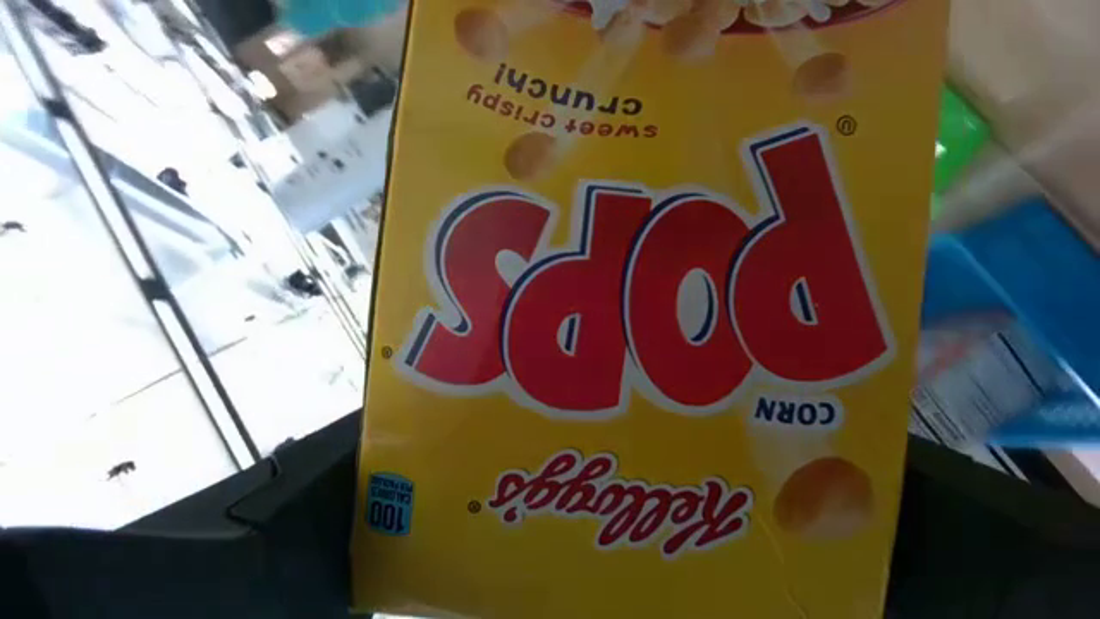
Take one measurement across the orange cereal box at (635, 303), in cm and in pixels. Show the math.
True span ≈ 6.6 cm
Edge pixels: (377, 280), (917, 329)
Span in the image = √((917 - 377)² + (329 - 280)²) = 542 px
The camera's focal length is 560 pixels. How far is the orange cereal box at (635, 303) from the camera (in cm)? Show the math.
Distance = focal length · true span / span in the image = 560 · 6.6 / 542 = 6.8 cm
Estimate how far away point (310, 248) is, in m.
3.429
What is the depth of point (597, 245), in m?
0.069
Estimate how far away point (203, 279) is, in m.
3.074
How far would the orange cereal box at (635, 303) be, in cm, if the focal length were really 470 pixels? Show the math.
Distance = focal length · true span / span in the image = 470 · 6.6 / 542 = 5.7 cm
